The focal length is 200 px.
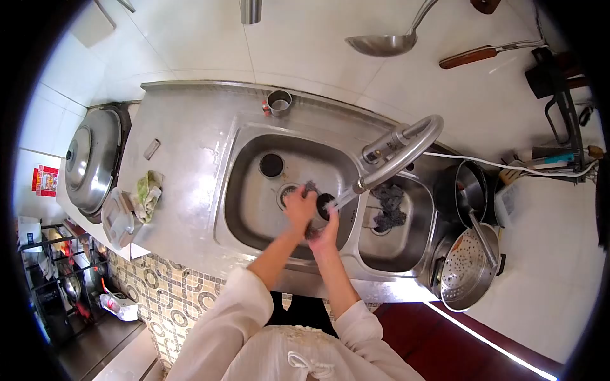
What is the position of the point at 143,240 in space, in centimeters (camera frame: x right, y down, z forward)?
(-60.7, 13.7, 49.7)

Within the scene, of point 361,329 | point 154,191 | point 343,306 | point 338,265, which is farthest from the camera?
point 154,191

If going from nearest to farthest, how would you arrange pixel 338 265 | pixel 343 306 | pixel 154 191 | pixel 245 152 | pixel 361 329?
1. pixel 361 329
2. pixel 343 306
3. pixel 338 265
4. pixel 154 191
5. pixel 245 152

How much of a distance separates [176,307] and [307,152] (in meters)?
1.677

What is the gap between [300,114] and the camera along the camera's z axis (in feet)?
1.871

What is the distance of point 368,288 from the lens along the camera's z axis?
59.2 centimetres

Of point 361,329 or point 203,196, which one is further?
point 203,196

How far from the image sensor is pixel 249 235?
2.343 ft

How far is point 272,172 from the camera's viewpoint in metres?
0.602

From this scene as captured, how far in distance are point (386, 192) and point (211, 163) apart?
0.620m

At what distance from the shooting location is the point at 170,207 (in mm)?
508

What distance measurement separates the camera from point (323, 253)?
0.429 m

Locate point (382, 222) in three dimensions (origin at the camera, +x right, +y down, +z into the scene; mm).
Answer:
(272, 78, 735)

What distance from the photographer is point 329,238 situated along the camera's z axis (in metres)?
0.449

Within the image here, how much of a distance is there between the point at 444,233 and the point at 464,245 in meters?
0.133

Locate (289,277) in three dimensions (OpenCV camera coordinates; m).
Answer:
(-0.077, 0.238, 0.590)

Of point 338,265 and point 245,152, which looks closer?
point 338,265

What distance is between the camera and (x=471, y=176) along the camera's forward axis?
0.569 m

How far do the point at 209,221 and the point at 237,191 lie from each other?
0.637 ft

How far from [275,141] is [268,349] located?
636 millimetres

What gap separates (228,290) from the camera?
27.1cm

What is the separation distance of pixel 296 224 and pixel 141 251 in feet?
2.959
